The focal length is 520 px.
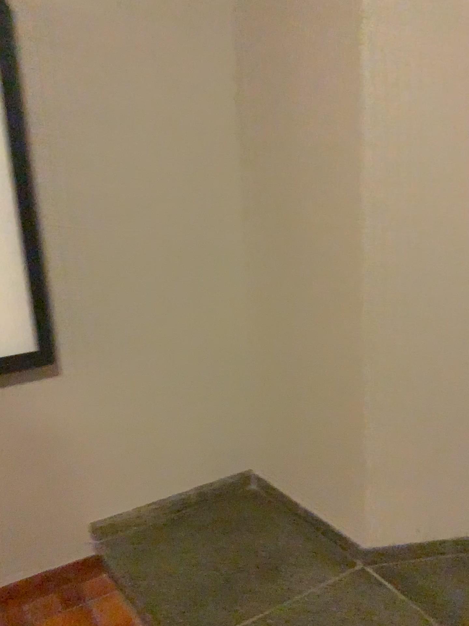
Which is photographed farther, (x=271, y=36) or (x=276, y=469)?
(x=276, y=469)

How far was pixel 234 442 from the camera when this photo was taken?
7.15 feet

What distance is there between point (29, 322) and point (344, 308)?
3.40 ft

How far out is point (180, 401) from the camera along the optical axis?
2.07 meters

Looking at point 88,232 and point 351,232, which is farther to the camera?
point 88,232

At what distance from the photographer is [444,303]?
1.58 meters

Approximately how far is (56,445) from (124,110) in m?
1.19

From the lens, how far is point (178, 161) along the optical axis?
6.19 feet

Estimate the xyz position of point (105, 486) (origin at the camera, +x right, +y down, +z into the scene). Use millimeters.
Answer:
(-485, 682, 1966)

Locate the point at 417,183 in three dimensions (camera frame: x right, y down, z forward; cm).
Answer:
(53, -35, 150)

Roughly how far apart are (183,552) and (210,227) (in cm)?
118

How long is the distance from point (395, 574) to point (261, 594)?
45 centimetres

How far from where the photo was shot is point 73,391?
185 cm

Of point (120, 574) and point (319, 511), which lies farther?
point (319, 511)

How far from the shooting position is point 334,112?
1.53 meters

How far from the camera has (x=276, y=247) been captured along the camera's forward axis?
6.24ft

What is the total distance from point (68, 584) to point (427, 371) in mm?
1475

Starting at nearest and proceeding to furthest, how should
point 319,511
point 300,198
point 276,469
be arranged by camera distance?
1. point 300,198
2. point 319,511
3. point 276,469

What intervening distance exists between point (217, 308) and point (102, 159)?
695 mm

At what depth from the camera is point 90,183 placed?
175 centimetres

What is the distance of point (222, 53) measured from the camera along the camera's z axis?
74.5 inches

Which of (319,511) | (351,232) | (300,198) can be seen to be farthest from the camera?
(319,511)

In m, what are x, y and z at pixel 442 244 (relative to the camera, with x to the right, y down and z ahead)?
(0.62, -0.18, 1.54)
